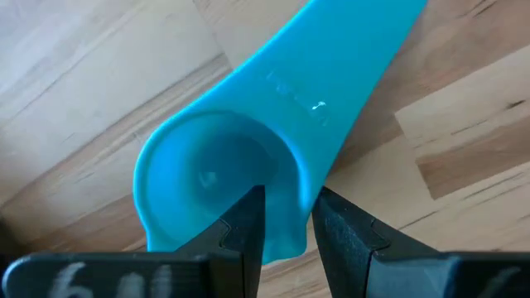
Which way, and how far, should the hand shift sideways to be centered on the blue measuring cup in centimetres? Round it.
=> 4 cm to the left.
